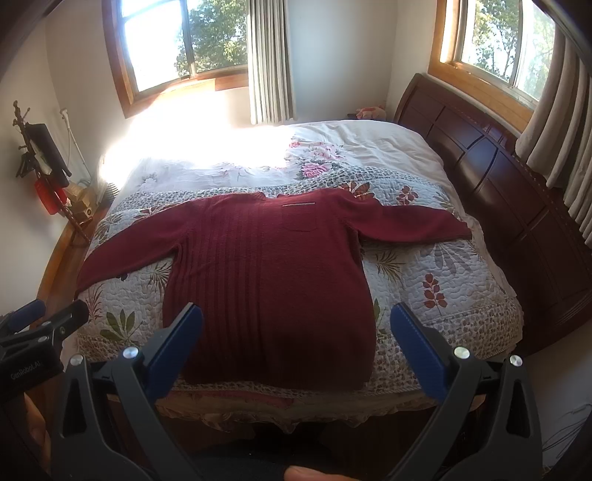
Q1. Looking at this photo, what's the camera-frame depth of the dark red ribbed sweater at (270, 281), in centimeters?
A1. 44.8 cm

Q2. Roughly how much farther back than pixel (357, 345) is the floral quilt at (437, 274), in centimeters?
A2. 8.6 cm

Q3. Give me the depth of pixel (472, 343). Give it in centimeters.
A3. 38.9 cm

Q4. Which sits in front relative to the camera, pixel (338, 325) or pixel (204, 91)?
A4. Pixel (338, 325)

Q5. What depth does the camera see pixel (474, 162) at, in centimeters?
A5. 83.1 cm

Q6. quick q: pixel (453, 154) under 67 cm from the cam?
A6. No

